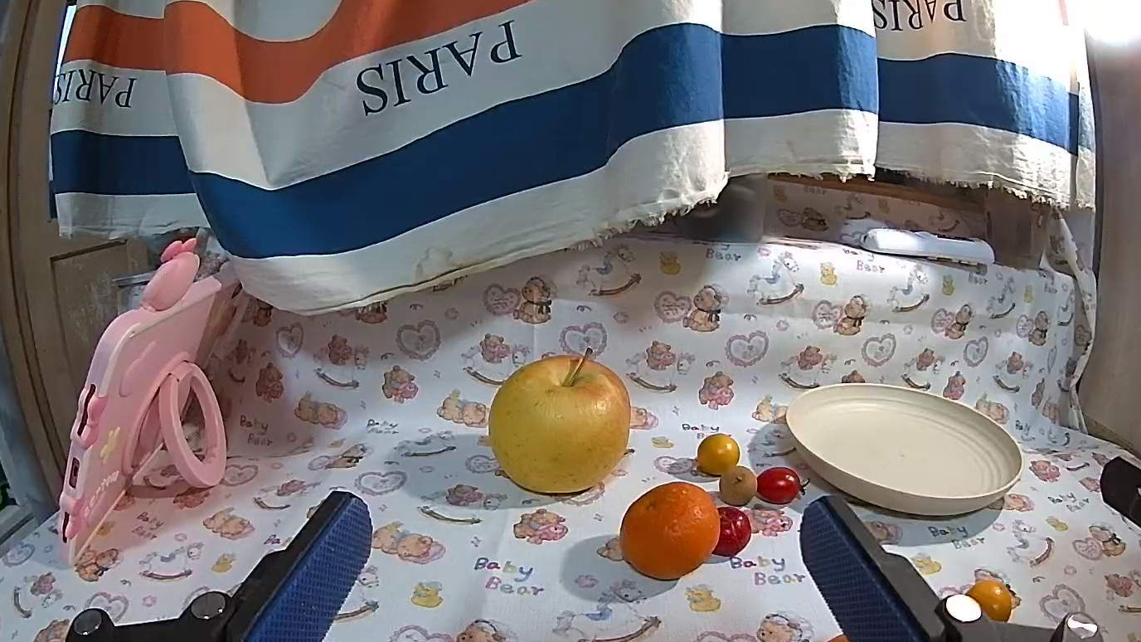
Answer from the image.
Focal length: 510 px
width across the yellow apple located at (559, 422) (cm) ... 8.4
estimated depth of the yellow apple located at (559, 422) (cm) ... 28.4
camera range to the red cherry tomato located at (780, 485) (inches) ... 11.3
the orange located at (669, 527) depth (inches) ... 8.7
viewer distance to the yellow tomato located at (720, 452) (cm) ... 32.0
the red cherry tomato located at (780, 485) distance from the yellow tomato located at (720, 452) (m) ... 0.048
